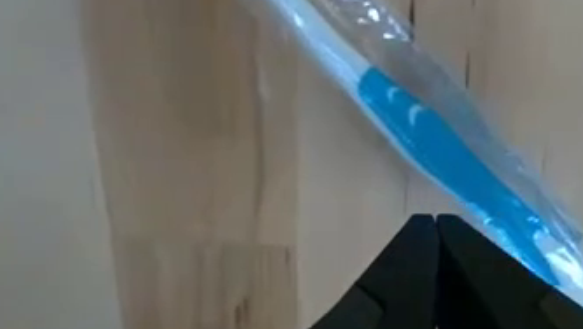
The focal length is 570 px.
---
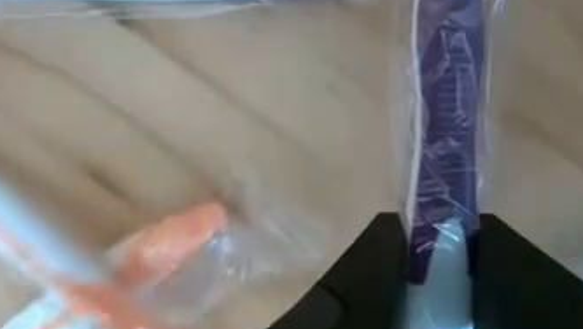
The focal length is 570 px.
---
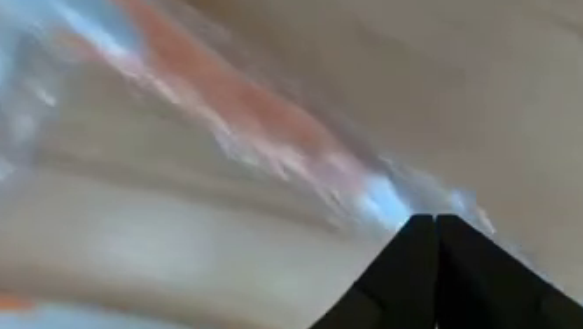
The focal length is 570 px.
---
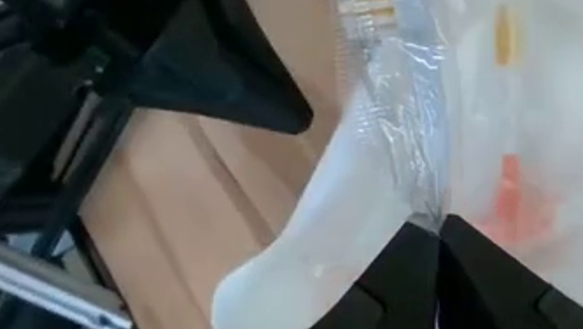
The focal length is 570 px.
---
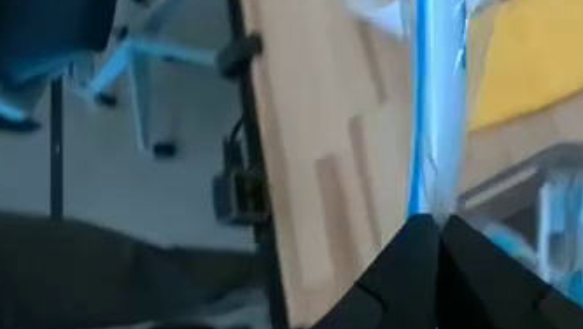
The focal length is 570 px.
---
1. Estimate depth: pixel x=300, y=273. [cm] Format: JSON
{"result_cm": 52.3}
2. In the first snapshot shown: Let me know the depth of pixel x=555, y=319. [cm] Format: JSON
{"result_cm": 6.2}
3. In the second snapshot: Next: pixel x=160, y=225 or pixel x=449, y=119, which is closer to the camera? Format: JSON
{"result": "pixel x=449, y=119"}
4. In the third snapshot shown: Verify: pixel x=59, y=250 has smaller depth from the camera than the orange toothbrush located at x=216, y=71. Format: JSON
{"result": false}
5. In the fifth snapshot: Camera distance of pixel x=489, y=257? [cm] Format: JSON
{"result_cm": 8.0}
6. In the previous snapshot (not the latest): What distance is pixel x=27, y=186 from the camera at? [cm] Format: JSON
{"result_cm": 45.2}
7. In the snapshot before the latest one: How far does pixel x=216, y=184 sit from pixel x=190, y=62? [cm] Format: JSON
{"result_cm": 16.5}
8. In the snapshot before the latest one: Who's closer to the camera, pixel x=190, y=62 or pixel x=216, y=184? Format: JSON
{"result": "pixel x=190, y=62"}
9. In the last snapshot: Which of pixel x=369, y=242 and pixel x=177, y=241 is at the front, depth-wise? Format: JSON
{"result": "pixel x=369, y=242"}
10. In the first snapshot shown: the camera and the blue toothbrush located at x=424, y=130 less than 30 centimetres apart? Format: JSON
{"result": true}
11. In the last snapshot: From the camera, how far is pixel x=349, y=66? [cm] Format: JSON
{"result_cm": 53.5}
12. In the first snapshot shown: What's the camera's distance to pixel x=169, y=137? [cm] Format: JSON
{"result_cm": 12.6}
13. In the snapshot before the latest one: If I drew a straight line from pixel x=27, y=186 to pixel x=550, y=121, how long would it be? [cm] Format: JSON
{"result_cm": 37.9}
